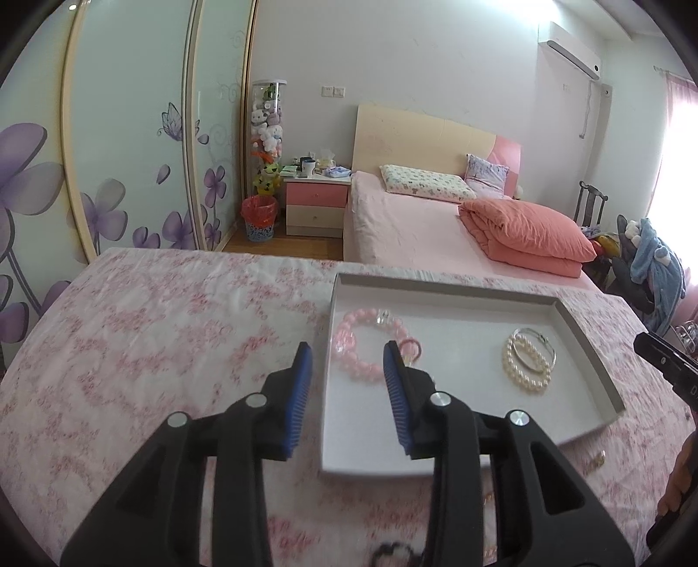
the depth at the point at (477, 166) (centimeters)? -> around 183.4 centimeters
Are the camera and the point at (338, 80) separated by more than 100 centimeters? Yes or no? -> yes
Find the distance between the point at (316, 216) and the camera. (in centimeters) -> around 190.6 centimeters
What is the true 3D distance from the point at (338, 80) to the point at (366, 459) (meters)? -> around 2.223 meters
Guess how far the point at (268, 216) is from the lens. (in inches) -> around 71.1 inches
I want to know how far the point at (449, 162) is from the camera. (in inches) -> around 76.0 inches
